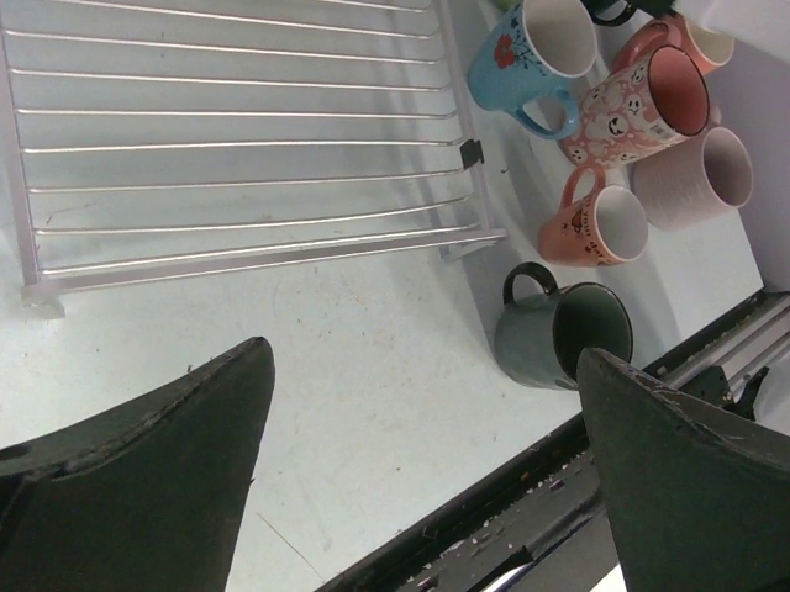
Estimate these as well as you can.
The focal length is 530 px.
> Looking from the bottom of the picture upward, is the dark grey mug @ column 551, row 344 seen later than the cup @ column 554, row 40?
No
> Scanning the photo from top to bottom, do you reach the cup @ column 554, row 40 after the dark grey mug @ column 551, row 344?
No
